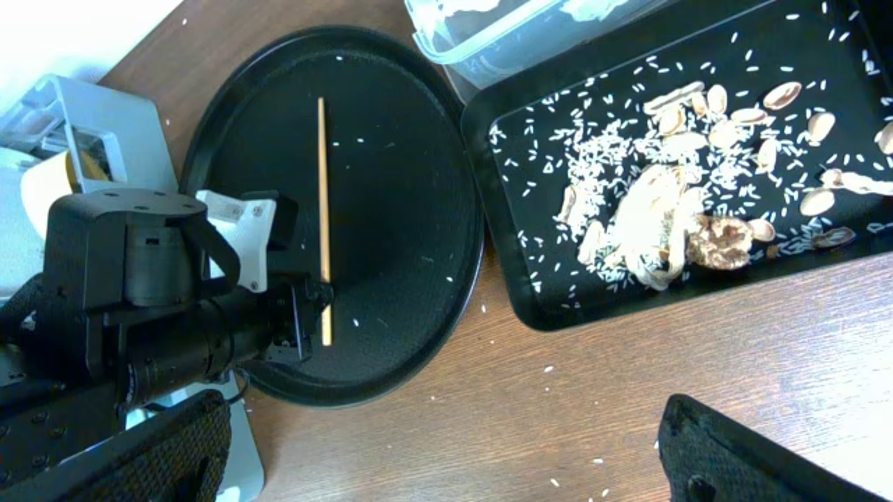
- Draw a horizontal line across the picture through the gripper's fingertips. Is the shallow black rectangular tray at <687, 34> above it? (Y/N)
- Y
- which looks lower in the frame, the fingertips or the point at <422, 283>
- the fingertips
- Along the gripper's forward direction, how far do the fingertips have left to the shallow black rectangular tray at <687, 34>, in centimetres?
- 28.4 centimetres
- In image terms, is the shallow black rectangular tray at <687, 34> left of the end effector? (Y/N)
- N
